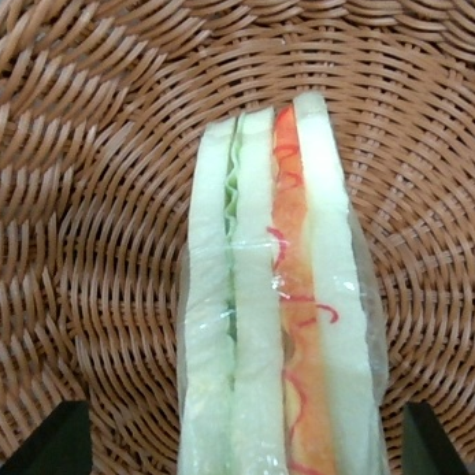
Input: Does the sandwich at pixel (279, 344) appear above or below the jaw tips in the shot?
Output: above
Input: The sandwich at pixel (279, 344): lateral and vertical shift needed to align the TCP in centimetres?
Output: right: 1.0, then up: 3.2
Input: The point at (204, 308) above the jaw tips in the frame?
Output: yes
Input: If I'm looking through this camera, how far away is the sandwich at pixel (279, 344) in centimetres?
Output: 13.2
